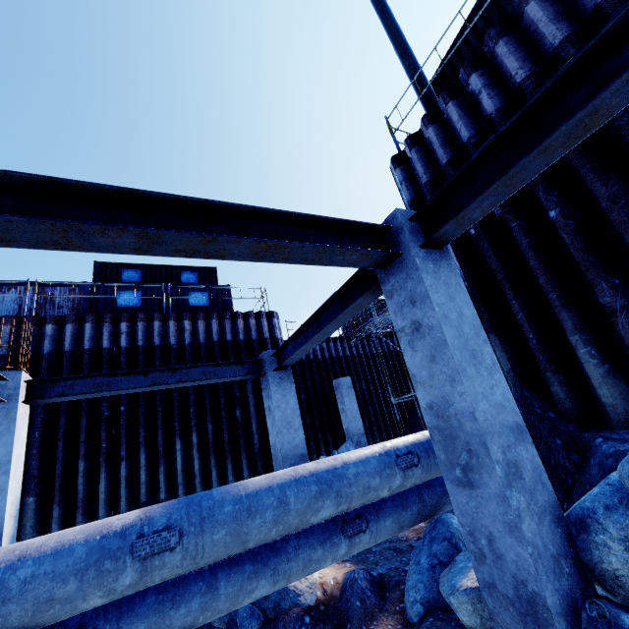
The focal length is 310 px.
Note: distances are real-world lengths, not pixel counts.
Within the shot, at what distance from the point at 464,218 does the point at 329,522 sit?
420cm

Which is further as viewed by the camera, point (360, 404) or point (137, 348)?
point (360, 404)

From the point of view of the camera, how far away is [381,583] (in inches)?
194

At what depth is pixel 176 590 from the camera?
11.1 ft

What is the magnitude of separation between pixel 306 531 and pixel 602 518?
3191mm

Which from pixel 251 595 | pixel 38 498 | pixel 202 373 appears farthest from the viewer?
pixel 38 498

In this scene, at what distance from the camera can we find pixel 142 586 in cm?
294

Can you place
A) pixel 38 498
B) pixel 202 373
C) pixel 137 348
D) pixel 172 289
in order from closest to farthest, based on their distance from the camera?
1. pixel 202 373
2. pixel 38 498
3. pixel 137 348
4. pixel 172 289

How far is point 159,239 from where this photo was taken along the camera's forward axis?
2.38m

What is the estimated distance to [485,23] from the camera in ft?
22.2

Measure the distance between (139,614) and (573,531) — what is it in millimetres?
4145

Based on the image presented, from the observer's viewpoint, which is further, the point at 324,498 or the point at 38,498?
the point at 38,498

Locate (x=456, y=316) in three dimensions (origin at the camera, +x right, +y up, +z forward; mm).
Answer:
(1431, -25, 3168)

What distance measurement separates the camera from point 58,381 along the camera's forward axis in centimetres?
584

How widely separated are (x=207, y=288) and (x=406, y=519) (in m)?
13.3

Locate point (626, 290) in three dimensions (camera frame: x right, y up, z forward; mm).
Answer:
(3715, 287, 3744)

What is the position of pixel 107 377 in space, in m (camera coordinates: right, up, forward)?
(-4.08, -1.25, 6.20)

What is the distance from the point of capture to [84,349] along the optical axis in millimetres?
10008

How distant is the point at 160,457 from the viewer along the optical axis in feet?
31.8

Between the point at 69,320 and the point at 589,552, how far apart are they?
503 inches

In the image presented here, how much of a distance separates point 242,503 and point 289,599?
104 inches

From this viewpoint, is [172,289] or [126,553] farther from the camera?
[172,289]

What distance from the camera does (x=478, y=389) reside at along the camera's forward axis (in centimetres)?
286
